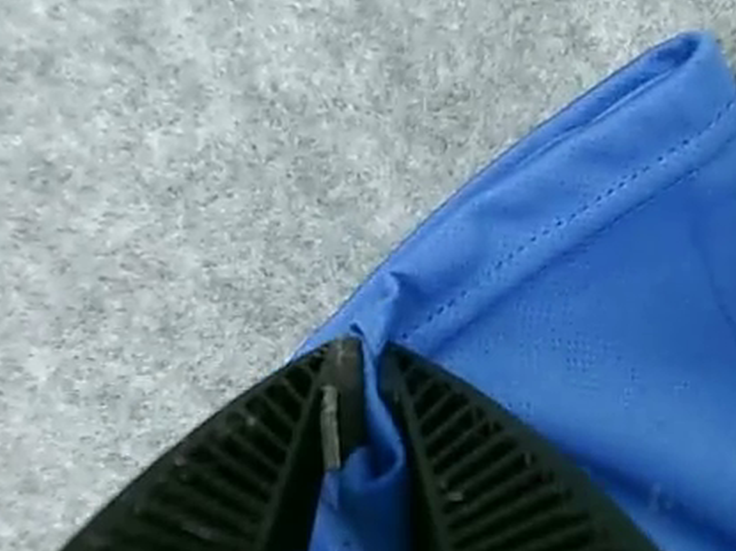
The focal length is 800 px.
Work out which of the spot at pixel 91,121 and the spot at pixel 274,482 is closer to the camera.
the spot at pixel 274,482
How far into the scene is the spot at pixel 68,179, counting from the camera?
about 15.5 cm
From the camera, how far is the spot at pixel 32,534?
about 17.2 cm
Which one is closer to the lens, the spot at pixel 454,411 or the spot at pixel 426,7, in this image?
the spot at pixel 454,411
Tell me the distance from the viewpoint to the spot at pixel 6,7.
about 14.6 cm
